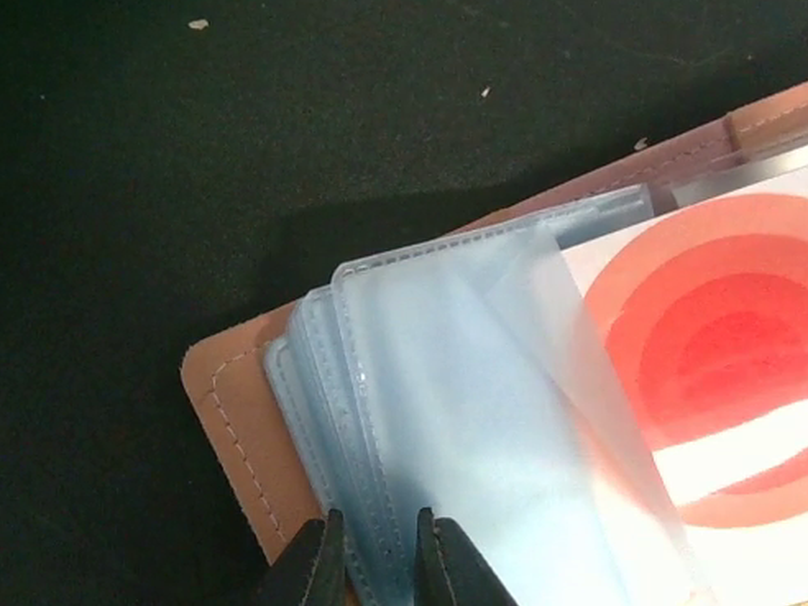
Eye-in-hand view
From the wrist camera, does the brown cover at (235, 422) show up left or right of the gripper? Left.
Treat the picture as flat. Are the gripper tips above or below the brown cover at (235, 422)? Below.
